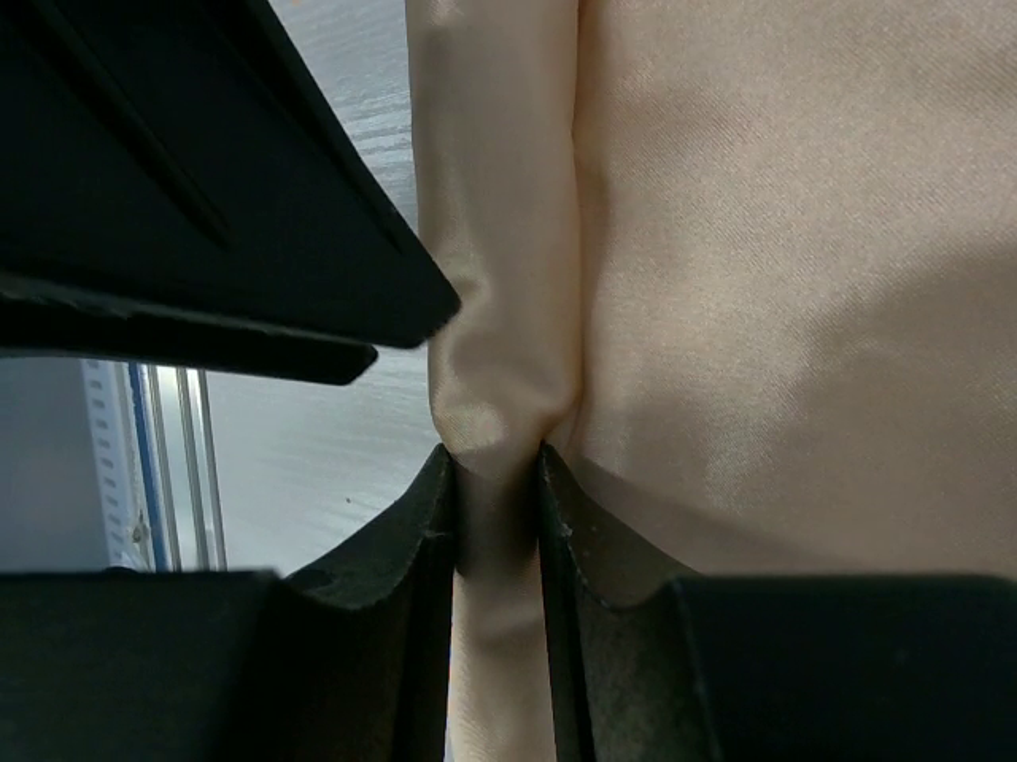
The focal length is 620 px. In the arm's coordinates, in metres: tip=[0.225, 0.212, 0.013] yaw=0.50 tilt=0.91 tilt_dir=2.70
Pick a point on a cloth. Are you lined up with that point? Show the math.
Cloth: at (719, 223)
Where the gripper would land if lowered straight down: (523, 458)
Error right in the picture ~ 0.046 m
Error up in the picture ~ 0.056 m
Picture right, in the arm's axes = (cos(yaw), sin(yaw)) = (cos(0.50), sin(0.50)) = (0.878, 0.479)
Picture up, in the arm's axes = (-sin(yaw), cos(yaw)) = (-0.479, 0.878)
Move = error right * picture right + error up * picture up = 0.046 * (0.878, 0.479) + 0.056 * (-0.479, 0.878) = (0.014, 0.071) m
Goal = tip + move = (0.225, 0.212) + (0.014, 0.071) = (0.239, 0.283) m
Distance to move = sqrt(0.014**2 + 0.071**2) = 0.072 m
Lined up (within 0.02 m)? 0.072 >= 0.02, so no
